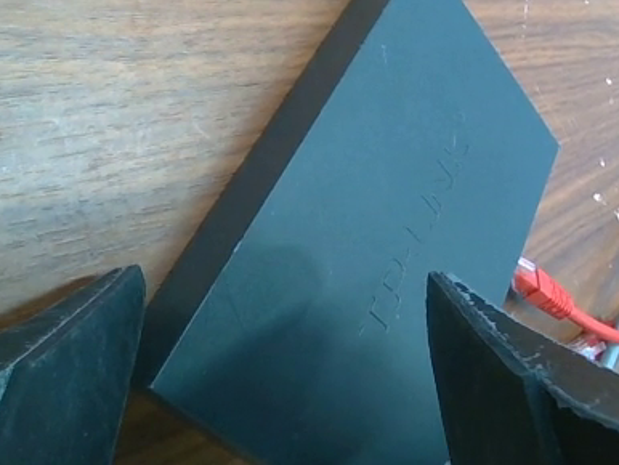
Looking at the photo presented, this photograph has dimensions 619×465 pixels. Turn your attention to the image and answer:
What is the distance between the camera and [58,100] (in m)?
0.147

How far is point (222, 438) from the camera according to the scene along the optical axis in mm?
149

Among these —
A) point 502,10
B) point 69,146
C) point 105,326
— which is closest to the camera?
point 105,326

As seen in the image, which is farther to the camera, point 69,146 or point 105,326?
point 69,146

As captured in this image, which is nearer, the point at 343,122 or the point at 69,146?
the point at 69,146

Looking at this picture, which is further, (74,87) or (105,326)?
(74,87)

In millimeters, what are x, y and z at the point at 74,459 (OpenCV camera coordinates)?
(-40, 38, 109)

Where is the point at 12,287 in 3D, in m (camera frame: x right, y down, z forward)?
(-0.066, 0.012, 0.141)

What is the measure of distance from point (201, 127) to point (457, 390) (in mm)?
98

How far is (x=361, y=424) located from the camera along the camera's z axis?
0.173 metres

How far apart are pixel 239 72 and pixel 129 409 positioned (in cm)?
9.6

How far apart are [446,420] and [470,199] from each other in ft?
0.316

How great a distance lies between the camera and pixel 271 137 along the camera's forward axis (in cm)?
17.8

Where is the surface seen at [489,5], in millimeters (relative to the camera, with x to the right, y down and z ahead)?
(78, -98, 262)

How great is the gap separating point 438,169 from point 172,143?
0.084 meters

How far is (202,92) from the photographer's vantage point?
17.2 centimetres

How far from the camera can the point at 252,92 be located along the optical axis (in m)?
0.183

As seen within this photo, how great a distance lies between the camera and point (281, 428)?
0.513 ft

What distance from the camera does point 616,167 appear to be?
330mm

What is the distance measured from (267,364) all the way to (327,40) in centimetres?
10.4

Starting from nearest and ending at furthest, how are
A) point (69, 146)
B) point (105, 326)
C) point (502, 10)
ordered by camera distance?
point (105, 326) → point (69, 146) → point (502, 10)

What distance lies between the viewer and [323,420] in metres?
0.165

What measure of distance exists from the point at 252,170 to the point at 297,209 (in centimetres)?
1.9
